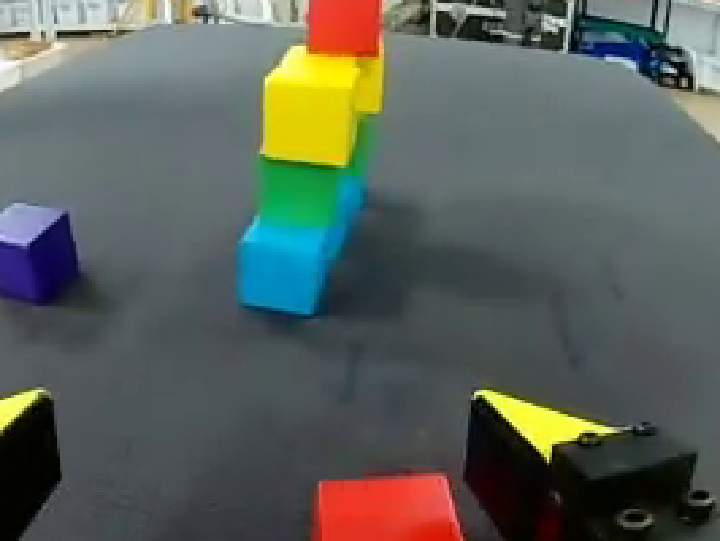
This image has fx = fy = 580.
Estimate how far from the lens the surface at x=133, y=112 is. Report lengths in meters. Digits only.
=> 0.408
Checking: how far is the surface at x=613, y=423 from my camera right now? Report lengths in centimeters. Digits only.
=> 18.2
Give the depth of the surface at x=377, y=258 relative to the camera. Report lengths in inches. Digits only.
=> 10.3
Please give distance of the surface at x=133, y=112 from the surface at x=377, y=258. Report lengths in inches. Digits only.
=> 10.3
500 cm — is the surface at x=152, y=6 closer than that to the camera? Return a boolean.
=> True
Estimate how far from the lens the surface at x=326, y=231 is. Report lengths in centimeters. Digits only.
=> 22.0
